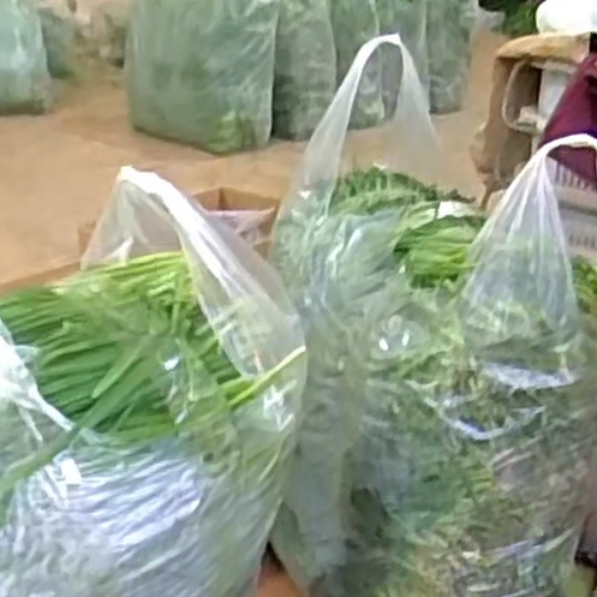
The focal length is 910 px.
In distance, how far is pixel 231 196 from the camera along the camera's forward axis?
2.310m

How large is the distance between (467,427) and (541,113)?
1.712 feet

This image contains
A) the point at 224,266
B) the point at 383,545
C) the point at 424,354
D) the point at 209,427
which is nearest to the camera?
the point at 209,427

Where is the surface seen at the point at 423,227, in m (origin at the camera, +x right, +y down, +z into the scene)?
(0.152, -0.084, 1.106)

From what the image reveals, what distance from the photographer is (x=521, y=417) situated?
0.969 meters

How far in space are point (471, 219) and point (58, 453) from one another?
1.962 feet

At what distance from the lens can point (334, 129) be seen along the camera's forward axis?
50.98 inches

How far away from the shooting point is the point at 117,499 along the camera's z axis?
2.453 feet

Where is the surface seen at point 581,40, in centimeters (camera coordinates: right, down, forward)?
(36.5, -32.9, 118.4)

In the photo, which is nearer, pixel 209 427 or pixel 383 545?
pixel 209 427

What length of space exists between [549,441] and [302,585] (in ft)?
1.439

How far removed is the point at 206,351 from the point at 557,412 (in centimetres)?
40.3

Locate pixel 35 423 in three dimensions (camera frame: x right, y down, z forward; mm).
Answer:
(-202, 100, 737)

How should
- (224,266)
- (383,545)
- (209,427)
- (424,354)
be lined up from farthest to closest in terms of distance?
1. (383,545)
2. (424,354)
3. (224,266)
4. (209,427)

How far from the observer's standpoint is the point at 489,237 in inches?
37.45

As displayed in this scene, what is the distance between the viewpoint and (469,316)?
3.112 feet

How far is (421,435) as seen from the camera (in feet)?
3.236

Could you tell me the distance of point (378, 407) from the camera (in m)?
1.015

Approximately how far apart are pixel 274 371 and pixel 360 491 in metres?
0.271

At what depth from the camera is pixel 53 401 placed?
76.2cm

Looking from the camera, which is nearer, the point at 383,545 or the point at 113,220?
the point at 113,220

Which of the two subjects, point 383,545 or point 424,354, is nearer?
point 424,354

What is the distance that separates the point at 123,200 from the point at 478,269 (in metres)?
0.359
